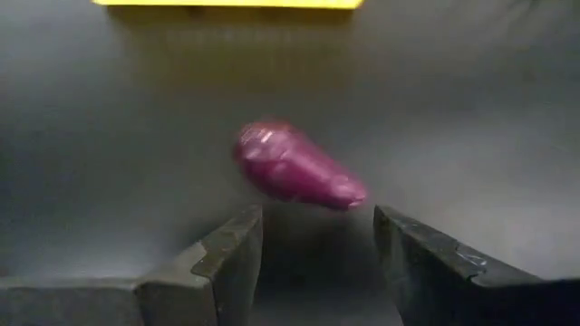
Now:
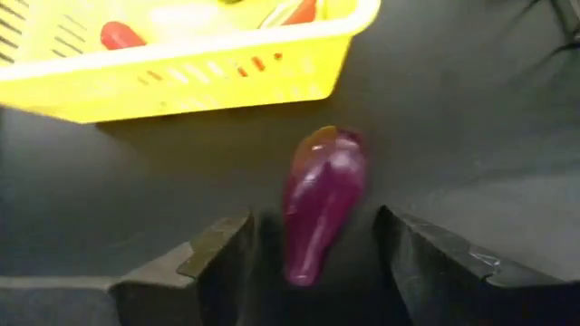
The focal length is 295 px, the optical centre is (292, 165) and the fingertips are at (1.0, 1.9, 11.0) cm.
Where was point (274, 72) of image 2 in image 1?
out of view
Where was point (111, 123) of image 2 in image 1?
[124, 6]
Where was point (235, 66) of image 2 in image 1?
out of view
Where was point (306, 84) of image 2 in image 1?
out of view
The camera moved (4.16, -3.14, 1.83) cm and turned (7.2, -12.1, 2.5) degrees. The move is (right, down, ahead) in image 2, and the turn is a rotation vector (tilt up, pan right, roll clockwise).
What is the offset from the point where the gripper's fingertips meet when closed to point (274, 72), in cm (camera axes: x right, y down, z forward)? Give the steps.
Match in image 1: out of view, so can't triangulate
Depth by eye ≈ 9.9 cm
Right of the camera = (x - centre x) × depth / focal length = (274 - 292) × 9.9 / 295 = -0.6 cm
Down from the camera = (y - centre y) × depth / focal length = (72 - 165) × 9.9 / 295 = -3.1 cm
From the fingertips = (right, down, depth) - fingertips = (-0.6, -3.1, 9.9) - (1.0, 1.9, 11.0) = (-1.6, -5.0, -1.1) cm
Between the fingers? no
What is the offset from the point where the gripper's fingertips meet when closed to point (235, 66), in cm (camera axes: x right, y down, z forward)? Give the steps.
Match in image 1: out of view, so can't triangulate
Depth by eye ≈ 9.3 cm
Right of the camera = (x - centre x) × depth / focal length = (235 - 292) × 9.3 / 295 = -1.8 cm
Down from the camera = (y - centre y) × depth / focal length = (66 - 165) × 9.3 / 295 = -3.1 cm
From the fingertips = (right, down, depth) - fingertips = (-1.8, -3.1, 9.3) - (1.0, 1.9, 11.0) = (-2.8, -5.0, -1.7) cm
Between the fingers? no
